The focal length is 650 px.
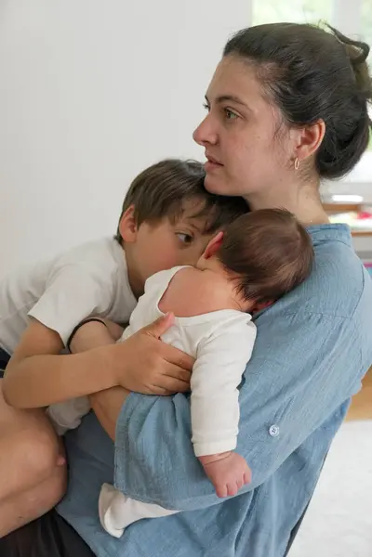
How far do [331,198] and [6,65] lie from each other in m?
1.78

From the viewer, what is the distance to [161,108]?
2295 mm

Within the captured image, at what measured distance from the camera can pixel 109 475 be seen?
3.54 ft

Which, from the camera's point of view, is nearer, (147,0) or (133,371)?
(133,371)

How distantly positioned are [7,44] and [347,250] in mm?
1501

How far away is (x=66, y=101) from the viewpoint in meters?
2.18

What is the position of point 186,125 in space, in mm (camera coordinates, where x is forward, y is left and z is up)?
(2336, -2, 553)

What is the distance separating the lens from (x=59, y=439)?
1.16 meters

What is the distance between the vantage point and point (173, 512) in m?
1.02

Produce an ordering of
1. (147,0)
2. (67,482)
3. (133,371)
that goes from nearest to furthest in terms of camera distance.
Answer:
(133,371), (67,482), (147,0)

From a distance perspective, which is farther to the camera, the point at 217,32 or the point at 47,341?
the point at 217,32

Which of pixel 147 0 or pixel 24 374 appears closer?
pixel 24 374

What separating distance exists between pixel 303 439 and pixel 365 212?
2.42 meters

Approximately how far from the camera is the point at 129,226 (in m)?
1.26

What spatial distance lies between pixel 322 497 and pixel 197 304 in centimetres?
152

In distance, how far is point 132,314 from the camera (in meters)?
1.06

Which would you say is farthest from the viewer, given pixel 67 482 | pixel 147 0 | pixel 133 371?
pixel 147 0

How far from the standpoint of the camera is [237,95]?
1.13 meters

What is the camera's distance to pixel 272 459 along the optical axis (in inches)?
36.5

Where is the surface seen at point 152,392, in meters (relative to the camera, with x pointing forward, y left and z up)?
(0.95, 0.05, -0.17)

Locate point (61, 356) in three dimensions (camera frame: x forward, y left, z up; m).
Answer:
(1.01, 0.19, -0.12)

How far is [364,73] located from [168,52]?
1.19m

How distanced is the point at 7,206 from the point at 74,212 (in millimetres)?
230
